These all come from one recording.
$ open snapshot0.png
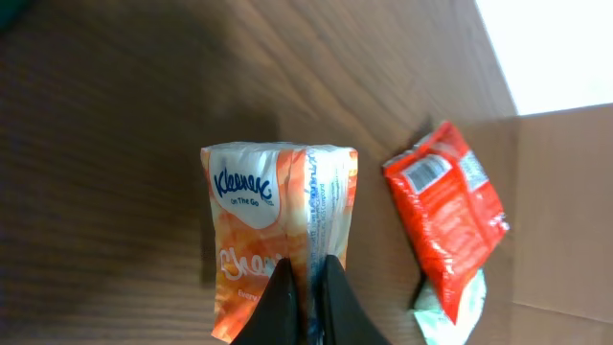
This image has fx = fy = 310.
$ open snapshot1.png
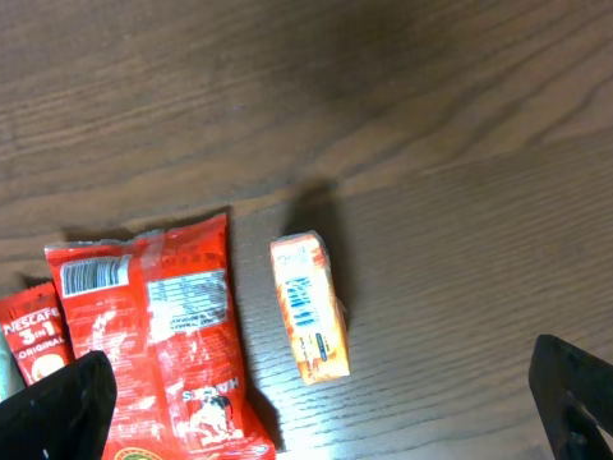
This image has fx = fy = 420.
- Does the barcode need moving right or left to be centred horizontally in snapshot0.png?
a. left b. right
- a
